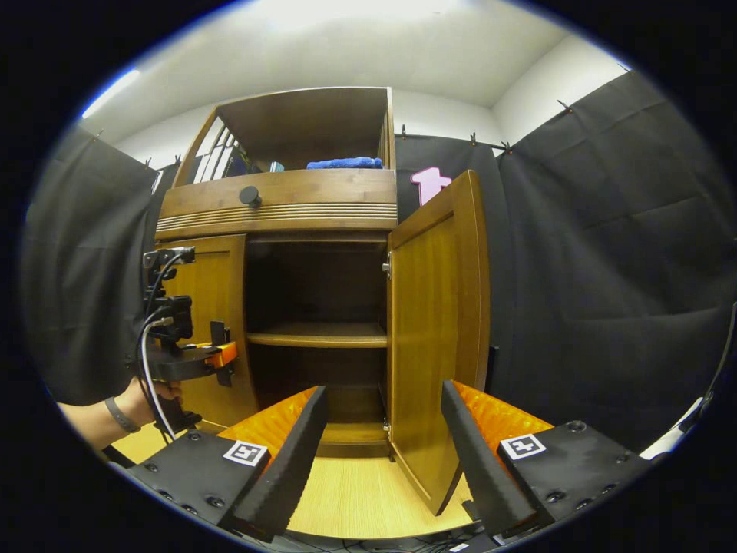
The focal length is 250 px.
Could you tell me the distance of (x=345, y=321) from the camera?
66.8cm

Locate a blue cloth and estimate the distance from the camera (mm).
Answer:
(345, 163), 469 mm

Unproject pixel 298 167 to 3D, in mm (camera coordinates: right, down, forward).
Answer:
(-286, -496, 874)

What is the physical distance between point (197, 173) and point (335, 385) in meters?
0.84

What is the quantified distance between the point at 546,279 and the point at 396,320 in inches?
29.82

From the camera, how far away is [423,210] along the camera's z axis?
25.9 centimetres

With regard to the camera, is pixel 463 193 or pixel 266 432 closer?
pixel 266 432

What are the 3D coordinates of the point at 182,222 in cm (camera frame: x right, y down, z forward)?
(-40.1, -13.4, 40.5)

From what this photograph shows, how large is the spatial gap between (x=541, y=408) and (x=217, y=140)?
162.6cm

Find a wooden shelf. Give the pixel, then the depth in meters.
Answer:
[319, 338], 0.445 meters

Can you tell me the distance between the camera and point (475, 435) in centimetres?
7.4

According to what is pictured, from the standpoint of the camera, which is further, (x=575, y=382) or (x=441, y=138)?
(x=441, y=138)

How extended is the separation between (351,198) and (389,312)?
24.5 centimetres

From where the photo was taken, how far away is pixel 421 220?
26.7 centimetres

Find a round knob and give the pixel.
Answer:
(249, 196)

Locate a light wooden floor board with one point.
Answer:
(361, 491)

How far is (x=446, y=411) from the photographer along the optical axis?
120 millimetres

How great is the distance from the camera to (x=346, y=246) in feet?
1.86

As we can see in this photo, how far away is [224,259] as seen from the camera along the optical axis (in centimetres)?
41.4

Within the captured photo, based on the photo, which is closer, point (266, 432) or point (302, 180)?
point (266, 432)

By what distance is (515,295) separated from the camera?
3.092ft
